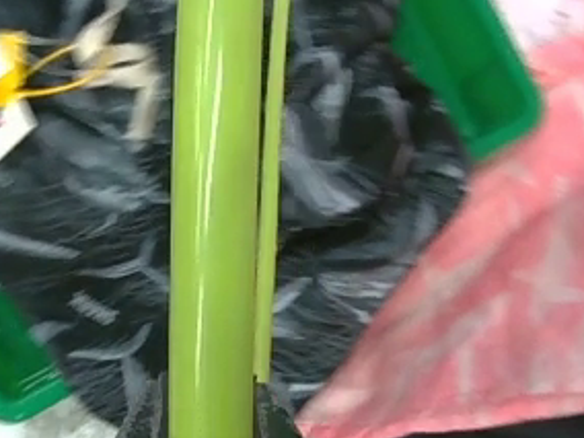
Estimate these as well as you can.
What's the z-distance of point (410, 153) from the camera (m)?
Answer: About 0.425 m
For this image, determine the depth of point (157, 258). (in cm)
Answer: About 44.8 cm
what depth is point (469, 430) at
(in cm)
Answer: About 39.9 cm
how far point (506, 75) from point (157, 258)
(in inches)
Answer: About 9.5 in
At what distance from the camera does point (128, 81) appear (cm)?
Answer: About 44.4 cm
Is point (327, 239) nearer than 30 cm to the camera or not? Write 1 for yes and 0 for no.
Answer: 0
